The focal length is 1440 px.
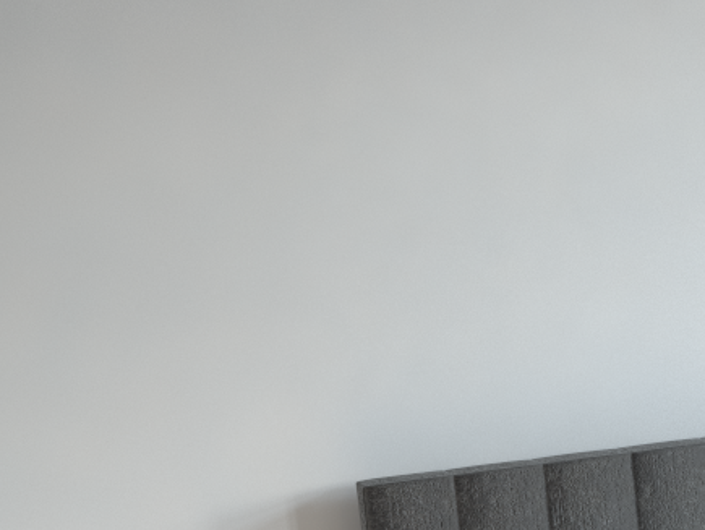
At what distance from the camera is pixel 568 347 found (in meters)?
2.78

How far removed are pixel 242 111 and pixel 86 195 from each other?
327mm

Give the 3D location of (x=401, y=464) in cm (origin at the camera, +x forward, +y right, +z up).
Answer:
(273, 9, -38)

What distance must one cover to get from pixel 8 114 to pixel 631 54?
1.18 metres

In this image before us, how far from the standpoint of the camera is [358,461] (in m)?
2.72

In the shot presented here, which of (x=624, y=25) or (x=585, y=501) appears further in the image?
(x=624, y=25)

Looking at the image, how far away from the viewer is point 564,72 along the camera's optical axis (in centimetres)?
280

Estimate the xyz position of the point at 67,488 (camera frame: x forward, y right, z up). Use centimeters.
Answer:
(265, -53, -41)

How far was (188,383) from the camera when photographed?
268cm

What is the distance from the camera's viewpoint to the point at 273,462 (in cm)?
270

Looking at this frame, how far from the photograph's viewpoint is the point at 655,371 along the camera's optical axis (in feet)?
9.18

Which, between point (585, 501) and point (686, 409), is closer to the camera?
point (585, 501)

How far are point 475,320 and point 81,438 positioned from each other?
78cm

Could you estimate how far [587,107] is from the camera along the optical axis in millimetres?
2805

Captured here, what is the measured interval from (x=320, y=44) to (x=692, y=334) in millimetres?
913

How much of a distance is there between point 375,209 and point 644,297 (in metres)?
0.55

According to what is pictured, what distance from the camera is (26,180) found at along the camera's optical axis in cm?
266

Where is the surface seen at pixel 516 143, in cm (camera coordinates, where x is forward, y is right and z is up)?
(278, 31, 23)

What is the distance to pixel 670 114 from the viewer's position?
2.82 m

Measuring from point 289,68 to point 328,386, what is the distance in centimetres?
60
